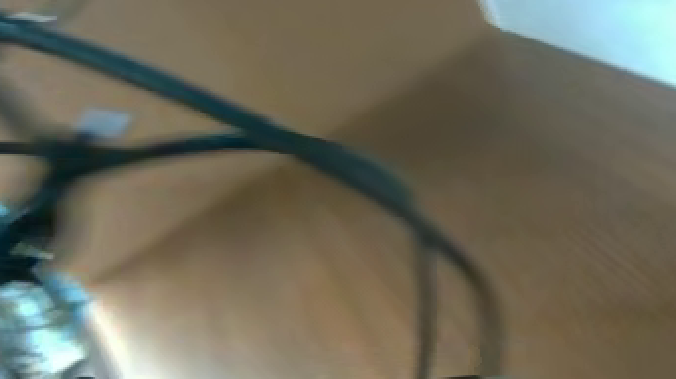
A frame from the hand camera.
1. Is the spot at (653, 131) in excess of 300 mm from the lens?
yes
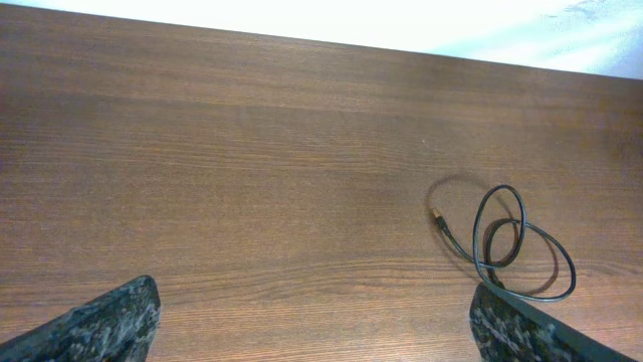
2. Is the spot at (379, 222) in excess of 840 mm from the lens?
no
